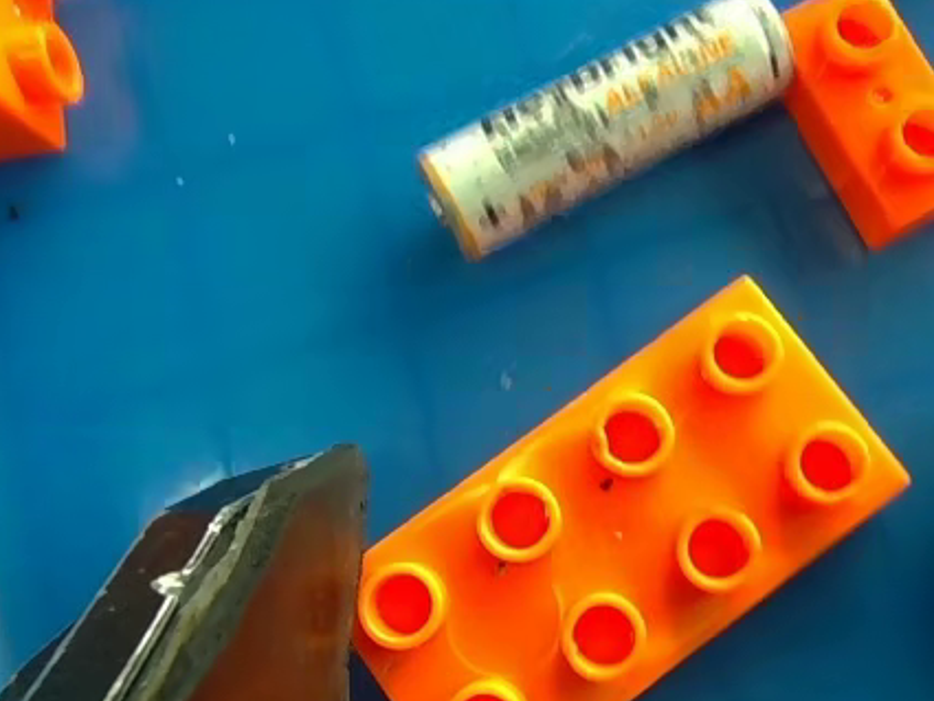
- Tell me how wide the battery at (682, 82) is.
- About 1.4 centimeters, judging by the image.
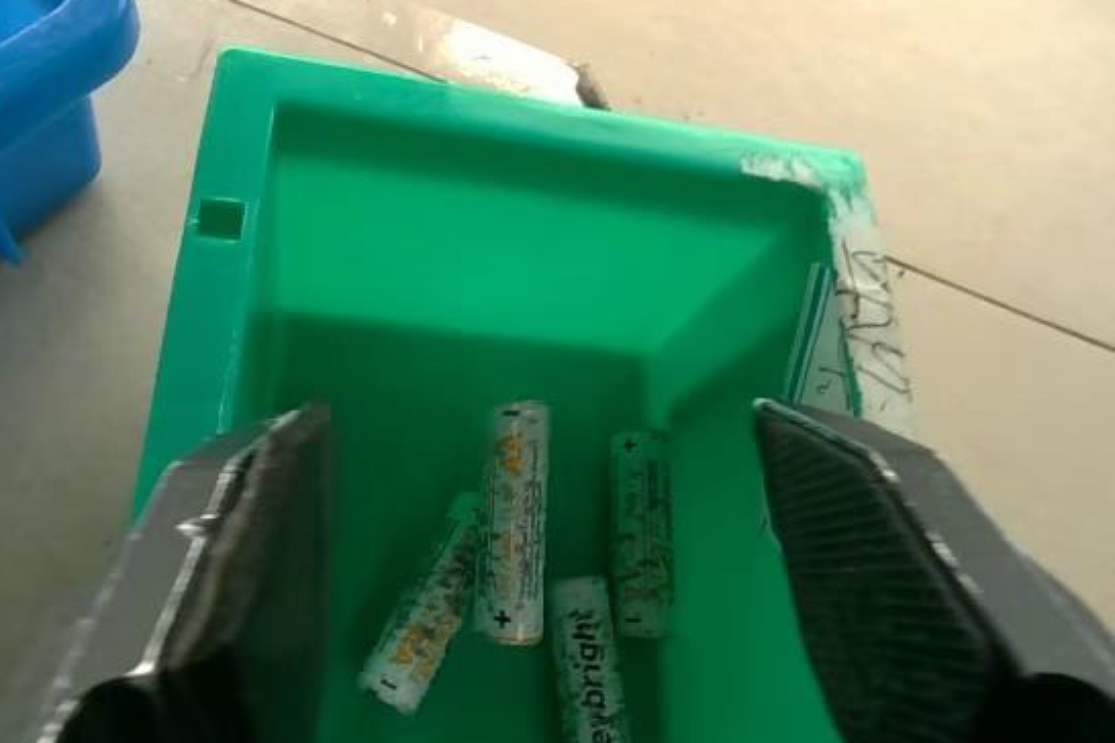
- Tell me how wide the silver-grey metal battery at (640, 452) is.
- About 1.5 centimeters, judging by the image.
